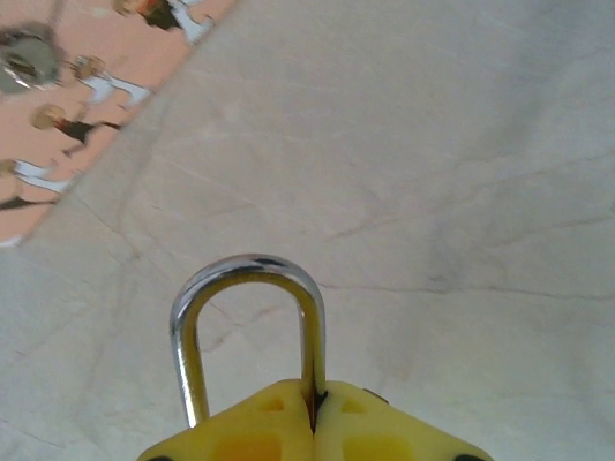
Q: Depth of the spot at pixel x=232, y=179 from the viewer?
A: 17.1 cm
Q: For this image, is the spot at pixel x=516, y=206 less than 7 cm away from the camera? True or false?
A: False
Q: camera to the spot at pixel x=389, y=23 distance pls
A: 14.4 cm
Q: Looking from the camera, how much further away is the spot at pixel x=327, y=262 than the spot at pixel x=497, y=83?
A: 2.3 cm
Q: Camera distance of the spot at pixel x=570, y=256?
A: 12.1 cm
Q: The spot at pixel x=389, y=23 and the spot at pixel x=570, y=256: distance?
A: 8.8 cm
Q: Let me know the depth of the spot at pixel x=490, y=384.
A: 13.0 cm
